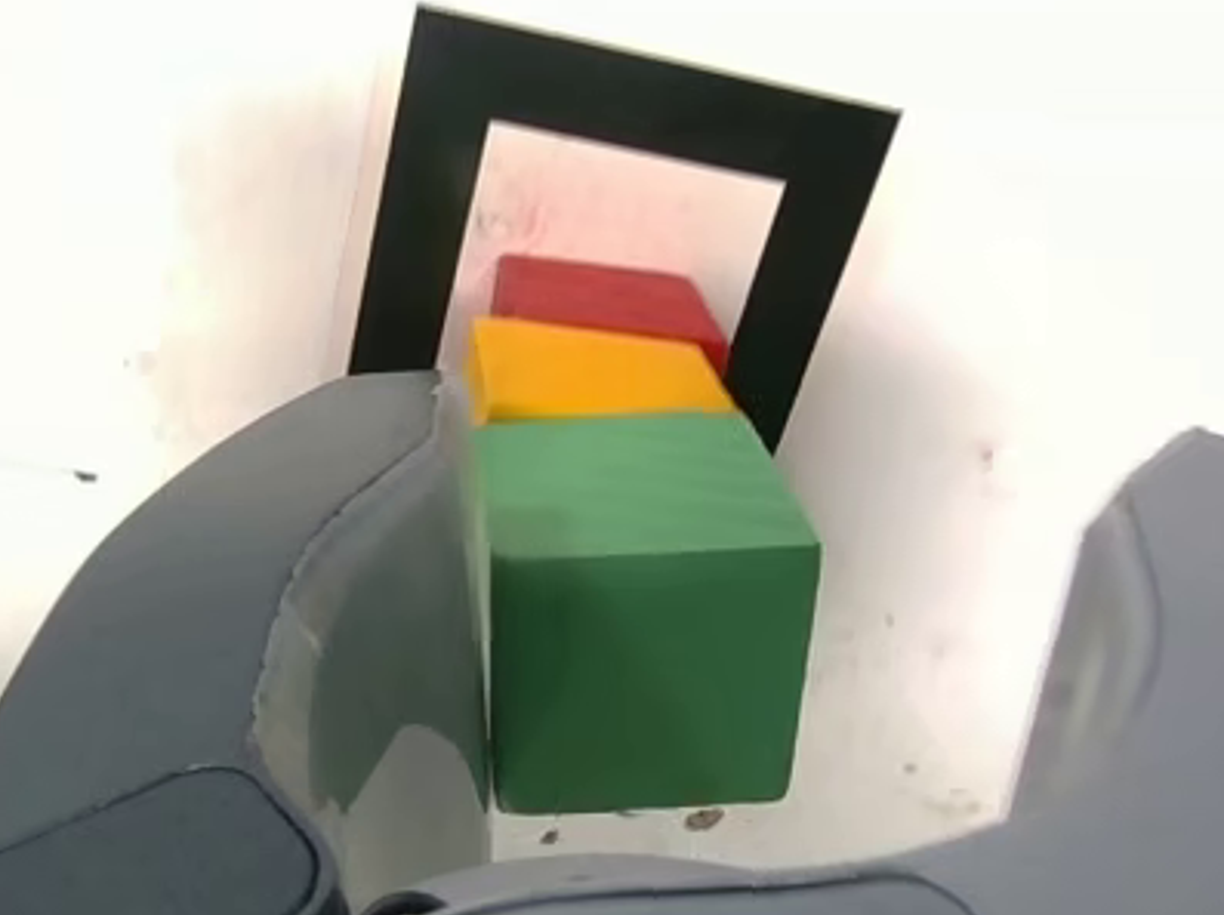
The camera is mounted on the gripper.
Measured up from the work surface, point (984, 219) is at zero centimetres.
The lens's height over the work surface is twenty-four centimetres.
